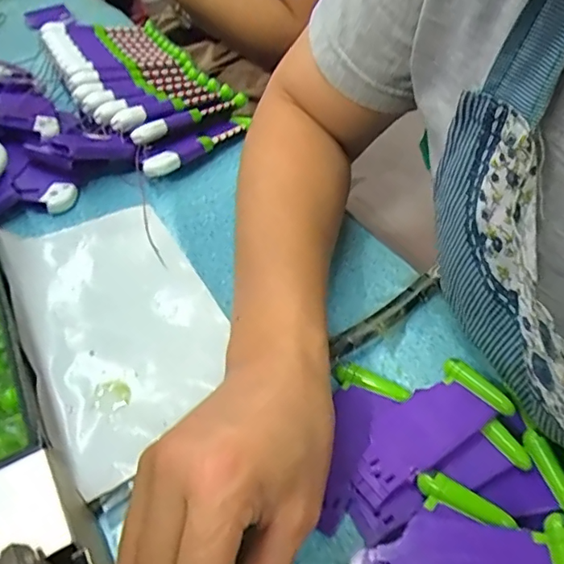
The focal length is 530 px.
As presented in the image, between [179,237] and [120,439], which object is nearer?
[120,439]

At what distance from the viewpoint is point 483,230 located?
251mm

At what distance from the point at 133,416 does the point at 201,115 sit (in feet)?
0.961

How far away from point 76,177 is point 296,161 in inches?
8.12

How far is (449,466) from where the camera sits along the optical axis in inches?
10.02

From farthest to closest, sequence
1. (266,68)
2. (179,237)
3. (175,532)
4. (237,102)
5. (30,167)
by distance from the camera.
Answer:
1. (266,68)
2. (237,102)
3. (30,167)
4. (179,237)
5. (175,532)

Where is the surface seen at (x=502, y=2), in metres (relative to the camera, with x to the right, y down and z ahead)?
(0.092, -0.116, 0.219)

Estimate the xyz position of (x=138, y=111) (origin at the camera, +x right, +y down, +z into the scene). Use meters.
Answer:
(-0.124, -0.147, 0.454)

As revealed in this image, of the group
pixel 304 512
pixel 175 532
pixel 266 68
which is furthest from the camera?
pixel 266 68

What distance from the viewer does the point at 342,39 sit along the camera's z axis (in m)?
0.299

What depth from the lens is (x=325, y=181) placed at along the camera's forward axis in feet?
1.087

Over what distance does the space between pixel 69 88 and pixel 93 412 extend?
0.330 meters

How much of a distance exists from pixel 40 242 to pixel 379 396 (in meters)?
0.271

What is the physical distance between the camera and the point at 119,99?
466 millimetres

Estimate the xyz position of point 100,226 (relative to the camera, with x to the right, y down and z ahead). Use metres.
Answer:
(-0.140, -0.043, 0.405)

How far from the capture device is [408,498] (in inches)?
9.69

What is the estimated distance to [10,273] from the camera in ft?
1.196

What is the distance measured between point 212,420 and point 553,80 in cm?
18.5

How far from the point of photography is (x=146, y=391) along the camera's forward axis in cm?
30.0

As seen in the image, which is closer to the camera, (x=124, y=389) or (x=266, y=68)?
(x=124, y=389)

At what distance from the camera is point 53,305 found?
0.346 m

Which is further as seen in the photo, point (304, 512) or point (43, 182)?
point (43, 182)

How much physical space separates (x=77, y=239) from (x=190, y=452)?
253 millimetres
